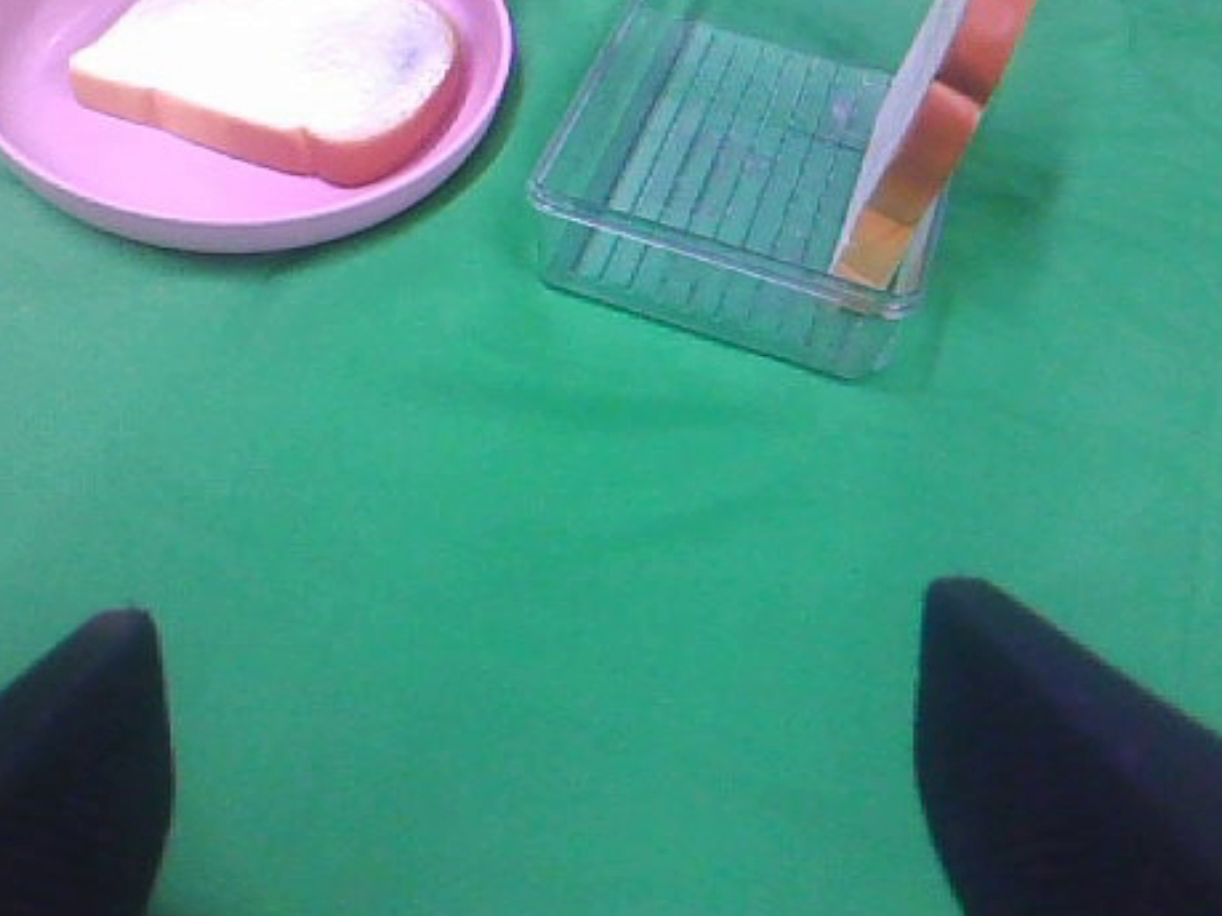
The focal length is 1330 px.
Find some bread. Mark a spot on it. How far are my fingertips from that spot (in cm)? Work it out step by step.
Where the fingertips would meet: at (526, 686), depth ≈ 12.0 cm
Bread: at (278, 57), depth ≈ 49.8 cm
Forward = object depth - fingertip depth = 49.8 - 12.0 = 37.8 cm
Right of the fingertips ≈ -9.2 cm
Down from the fingertips ≈ -13.7 cm
Straight-line distance = sqrt(forward^2 + right^2 + down^2) = sqrt(37.8^2 + (-9.2)^2 + (-13.7)^2) = 41.2 cm
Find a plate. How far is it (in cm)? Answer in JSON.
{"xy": [137, 182], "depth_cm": 48.8}
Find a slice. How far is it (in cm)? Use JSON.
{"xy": [954, 67], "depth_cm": 39.8}
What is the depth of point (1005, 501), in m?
0.422
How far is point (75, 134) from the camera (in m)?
0.502
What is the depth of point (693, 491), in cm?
41.7
